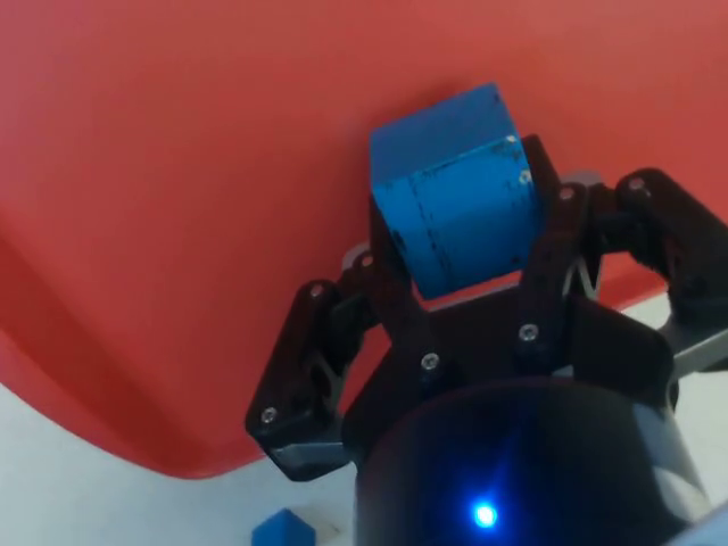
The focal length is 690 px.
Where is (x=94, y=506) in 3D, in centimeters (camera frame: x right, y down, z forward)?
(-15.7, 12.8, 40.3)

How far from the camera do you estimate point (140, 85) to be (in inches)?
10.95

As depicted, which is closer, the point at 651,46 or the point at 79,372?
the point at 651,46

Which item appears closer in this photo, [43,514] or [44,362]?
[44,362]

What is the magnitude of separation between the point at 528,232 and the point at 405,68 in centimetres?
10.6

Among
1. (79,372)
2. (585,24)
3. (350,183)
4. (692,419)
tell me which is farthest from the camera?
(692,419)

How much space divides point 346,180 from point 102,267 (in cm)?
12.0

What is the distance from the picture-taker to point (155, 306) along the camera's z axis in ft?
1.089

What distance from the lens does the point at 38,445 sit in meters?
0.378

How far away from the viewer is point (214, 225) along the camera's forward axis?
31.1 cm

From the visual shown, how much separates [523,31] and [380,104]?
62 mm

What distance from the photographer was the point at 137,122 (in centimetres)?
28.6

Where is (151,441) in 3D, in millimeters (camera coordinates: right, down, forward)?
(-110, 80, 356)

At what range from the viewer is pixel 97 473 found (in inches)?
15.36

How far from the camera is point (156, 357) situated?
1.138ft

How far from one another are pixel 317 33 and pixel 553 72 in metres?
0.095

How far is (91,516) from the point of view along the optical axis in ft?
1.337

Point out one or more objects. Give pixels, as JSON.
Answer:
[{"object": "blue block", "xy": [455, 205]}]
